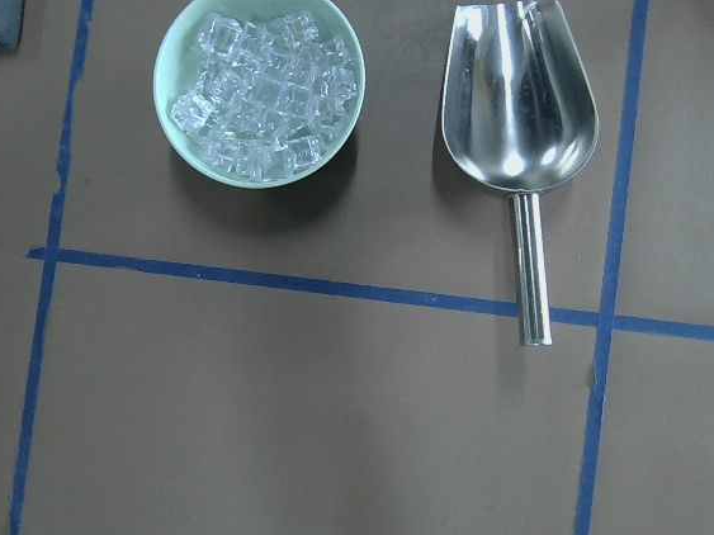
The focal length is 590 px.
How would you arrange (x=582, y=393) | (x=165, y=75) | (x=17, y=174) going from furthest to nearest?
(x=17, y=174), (x=582, y=393), (x=165, y=75)

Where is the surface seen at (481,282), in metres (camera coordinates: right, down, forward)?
(0.087, 0.010, 0.411)

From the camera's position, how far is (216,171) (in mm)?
372

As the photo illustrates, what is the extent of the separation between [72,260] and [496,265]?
12.11 inches

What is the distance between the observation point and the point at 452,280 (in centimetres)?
41.2

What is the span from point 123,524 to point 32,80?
335 millimetres

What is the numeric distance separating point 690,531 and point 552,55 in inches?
13.12

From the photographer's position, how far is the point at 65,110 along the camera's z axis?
17.05 inches

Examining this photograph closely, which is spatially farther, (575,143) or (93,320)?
(93,320)

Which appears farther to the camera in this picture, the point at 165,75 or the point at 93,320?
the point at 93,320

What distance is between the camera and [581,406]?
40.5 cm

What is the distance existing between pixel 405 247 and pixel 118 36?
265 mm

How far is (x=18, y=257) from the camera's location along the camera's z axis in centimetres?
43.3

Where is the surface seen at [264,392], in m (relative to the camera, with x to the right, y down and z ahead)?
(-0.066, 0.089, 0.419)

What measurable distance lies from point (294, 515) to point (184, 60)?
0.321m

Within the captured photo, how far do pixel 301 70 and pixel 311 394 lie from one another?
0.223 meters

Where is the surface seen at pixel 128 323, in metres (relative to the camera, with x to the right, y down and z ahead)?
(-0.166, 0.041, 0.427)

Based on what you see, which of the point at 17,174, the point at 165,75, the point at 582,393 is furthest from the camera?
the point at 17,174

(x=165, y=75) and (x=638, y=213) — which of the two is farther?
(x=638, y=213)

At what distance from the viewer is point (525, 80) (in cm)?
39.1

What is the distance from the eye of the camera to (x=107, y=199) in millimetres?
430

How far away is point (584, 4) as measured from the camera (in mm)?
410

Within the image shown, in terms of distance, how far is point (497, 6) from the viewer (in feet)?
1.319
